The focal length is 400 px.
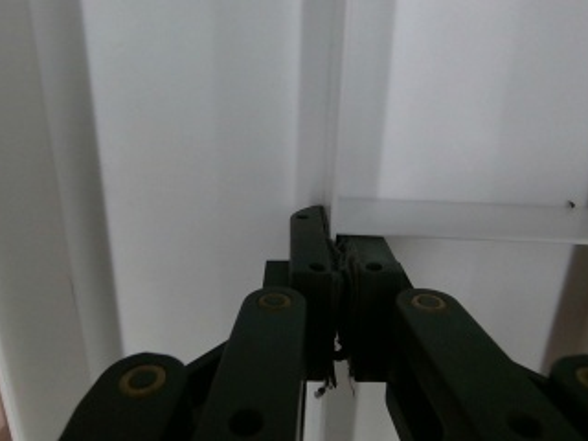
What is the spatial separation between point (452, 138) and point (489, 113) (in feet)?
0.042

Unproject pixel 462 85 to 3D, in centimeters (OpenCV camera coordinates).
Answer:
(5.0, -4.1, 11.9)

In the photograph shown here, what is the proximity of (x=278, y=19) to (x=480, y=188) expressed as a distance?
81 mm

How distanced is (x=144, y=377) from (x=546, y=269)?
13.0 centimetres

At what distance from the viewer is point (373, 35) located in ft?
0.381

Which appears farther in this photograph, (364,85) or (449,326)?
(364,85)

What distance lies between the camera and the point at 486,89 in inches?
4.68

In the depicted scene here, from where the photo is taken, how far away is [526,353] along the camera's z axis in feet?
0.432

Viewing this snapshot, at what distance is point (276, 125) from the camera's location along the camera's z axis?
0.414 feet

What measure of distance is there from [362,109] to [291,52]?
28 mm

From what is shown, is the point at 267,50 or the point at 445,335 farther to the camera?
the point at 267,50

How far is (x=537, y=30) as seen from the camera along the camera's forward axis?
0.371 feet

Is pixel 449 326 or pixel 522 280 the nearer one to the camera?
pixel 449 326

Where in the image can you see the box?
(190, 166)

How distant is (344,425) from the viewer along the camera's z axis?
16.1 cm

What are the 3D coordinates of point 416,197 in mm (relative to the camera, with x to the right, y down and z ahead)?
(38, -7, 123)

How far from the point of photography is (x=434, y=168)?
125 mm

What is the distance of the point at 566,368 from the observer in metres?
0.057
